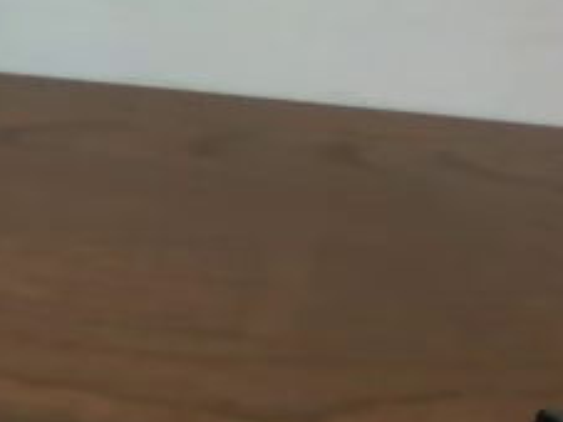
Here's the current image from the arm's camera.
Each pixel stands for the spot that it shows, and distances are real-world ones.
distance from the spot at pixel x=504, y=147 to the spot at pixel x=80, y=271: 32.5 cm
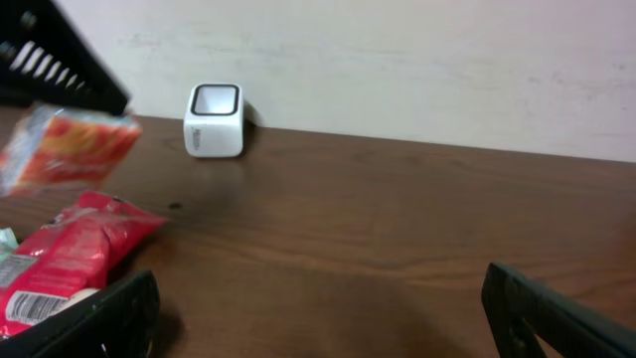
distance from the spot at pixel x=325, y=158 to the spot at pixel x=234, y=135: 14.6 cm
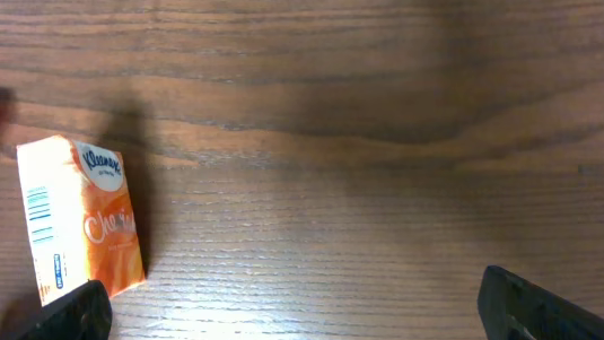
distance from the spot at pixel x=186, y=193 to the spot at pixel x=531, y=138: 18.6 cm
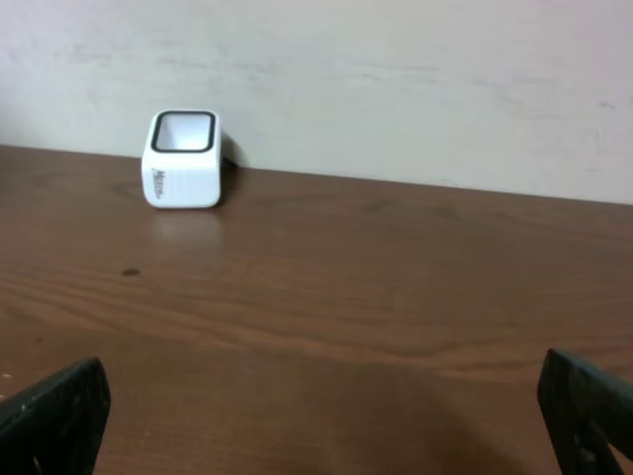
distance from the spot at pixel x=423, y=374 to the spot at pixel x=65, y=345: 26.6 cm
